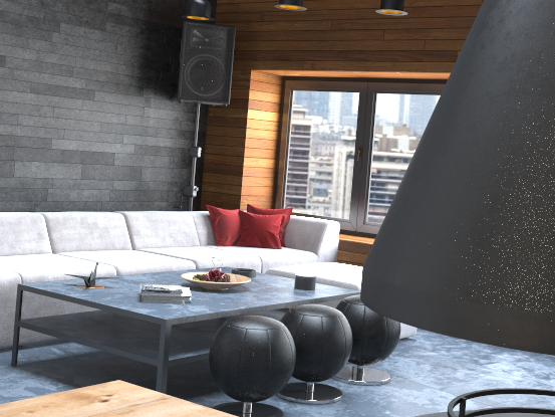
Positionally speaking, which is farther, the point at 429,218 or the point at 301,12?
the point at 301,12

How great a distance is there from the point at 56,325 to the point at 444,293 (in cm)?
321

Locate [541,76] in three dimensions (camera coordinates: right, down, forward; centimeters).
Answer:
(63, -31, 207)

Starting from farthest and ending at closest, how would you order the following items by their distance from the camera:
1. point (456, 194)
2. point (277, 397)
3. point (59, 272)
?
point (59, 272) > point (277, 397) > point (456, 194)

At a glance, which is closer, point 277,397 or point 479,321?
point 479,321

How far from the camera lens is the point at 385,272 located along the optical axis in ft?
7.34

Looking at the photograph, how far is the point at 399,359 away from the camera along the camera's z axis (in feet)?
18.3

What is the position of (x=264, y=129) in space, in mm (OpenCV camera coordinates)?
(-121, -749, 8419)

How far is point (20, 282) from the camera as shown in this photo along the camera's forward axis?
519 centimetres

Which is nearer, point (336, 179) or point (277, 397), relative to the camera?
point (277, 397)

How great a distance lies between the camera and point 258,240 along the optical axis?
731 cm

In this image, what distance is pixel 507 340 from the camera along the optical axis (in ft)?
6.32

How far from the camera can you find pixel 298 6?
5.58 meters

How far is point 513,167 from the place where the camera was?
6.66ft

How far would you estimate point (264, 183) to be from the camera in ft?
27.9

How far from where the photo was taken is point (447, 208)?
2121 mm

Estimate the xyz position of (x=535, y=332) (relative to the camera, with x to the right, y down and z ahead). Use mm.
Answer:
(556, 268, 1895)

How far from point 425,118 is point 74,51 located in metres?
2.94

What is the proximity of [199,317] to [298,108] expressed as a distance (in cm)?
440

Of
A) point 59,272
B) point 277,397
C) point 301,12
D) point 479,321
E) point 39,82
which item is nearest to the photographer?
point 479,321

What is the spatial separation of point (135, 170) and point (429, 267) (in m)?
6.07

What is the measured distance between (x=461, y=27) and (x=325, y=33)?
1.33m

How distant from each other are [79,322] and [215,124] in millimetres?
3826
